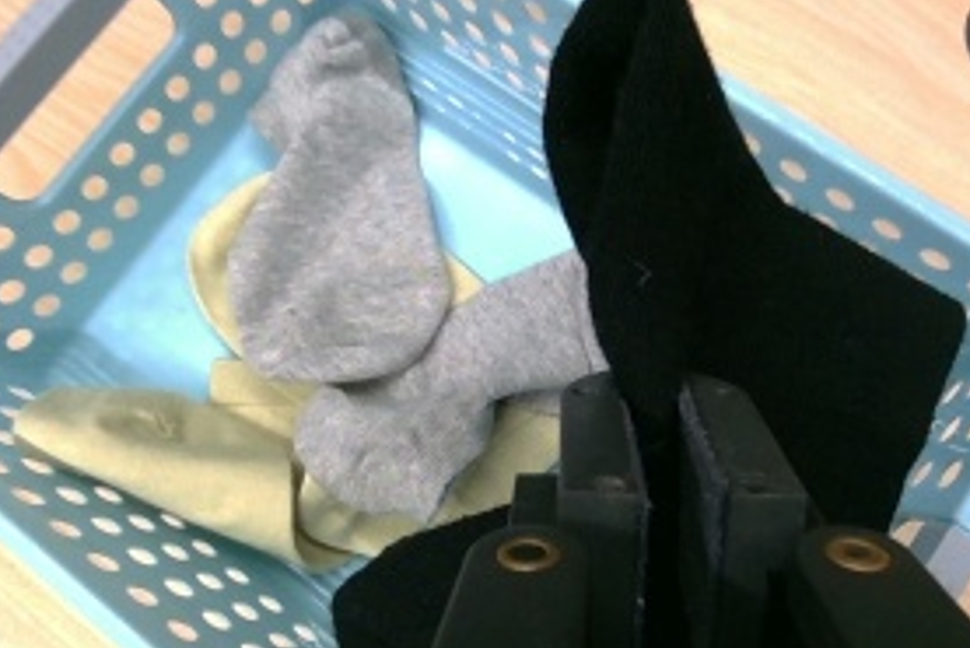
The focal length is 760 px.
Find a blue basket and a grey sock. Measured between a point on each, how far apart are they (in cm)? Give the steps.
Blue basket: at (12, 295), depth ≈ 25.6 cm
Grey sock: at (341, 285), depth ≈ 26.0 cm
Difference across the image ≈ 11.1 cm
Depth difference = 26.0 − 25.6 = 0.4 cm
Straight-line distance = √(difference across the image² + depth difference²) = √(11.1² + 0.4²) = 11.1 cm
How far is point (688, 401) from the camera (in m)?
0.104
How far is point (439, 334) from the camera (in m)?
0.265
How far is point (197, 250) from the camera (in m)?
0.272
